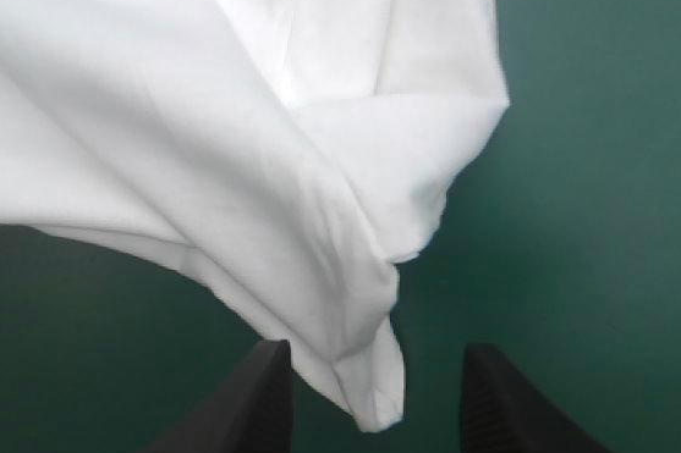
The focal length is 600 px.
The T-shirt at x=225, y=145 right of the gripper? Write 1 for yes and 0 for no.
0
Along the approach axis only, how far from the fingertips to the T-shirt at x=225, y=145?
6.0 centimetres
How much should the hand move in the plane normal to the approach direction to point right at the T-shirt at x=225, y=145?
left 4.1 centimetres and up 3.5 centimetres
